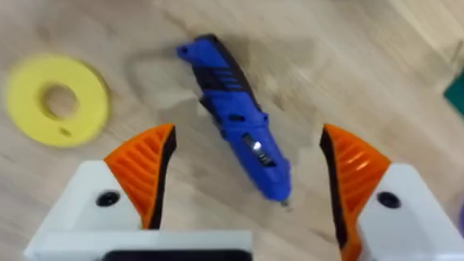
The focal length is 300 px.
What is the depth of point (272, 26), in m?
0.331
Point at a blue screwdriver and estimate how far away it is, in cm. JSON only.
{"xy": [237, 120], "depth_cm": 30.9}
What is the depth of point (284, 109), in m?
0.358
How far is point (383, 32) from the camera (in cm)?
36.3
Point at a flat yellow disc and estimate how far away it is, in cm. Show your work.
Location: (57, 100)
Opposite edges: (57, 55), (57, 145)
Apparent size = 145 - 55 = 90 px
Physical size ≈ 8.9 cm
Depth = focal length × physical size / apparent size = 300 × 8.9 / 90 = 29.7 cm
